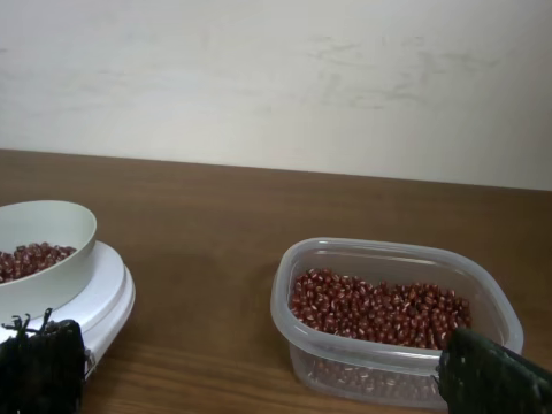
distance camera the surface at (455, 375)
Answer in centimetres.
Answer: 9.1 centimetres
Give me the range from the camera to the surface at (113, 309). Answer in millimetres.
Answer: 301 millimetres
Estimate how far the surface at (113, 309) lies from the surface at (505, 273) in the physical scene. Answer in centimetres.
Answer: 39.7 centimetres
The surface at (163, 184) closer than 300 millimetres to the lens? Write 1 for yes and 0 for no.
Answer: 0
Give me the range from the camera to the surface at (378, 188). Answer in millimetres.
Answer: 583 millimetres
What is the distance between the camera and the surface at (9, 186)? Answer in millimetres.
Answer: 544 millimetres
